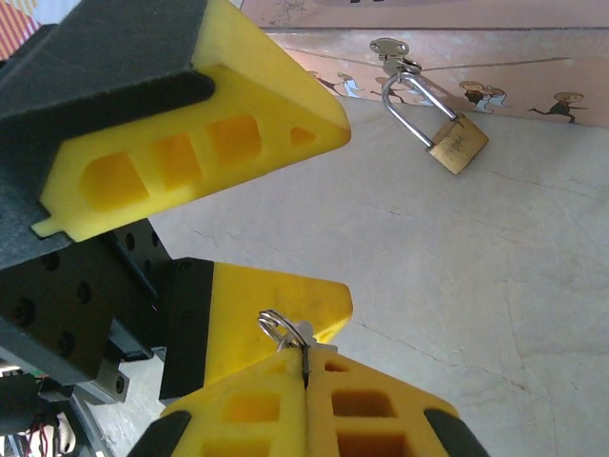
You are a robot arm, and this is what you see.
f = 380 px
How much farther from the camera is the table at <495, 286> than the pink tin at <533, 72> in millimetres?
40
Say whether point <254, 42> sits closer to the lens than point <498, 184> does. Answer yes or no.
yes
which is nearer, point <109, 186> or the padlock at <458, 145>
point <109, 186>
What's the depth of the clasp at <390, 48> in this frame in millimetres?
201
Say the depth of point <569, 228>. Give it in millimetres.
205
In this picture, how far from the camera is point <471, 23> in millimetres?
169
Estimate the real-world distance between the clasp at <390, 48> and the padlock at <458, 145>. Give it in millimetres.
72
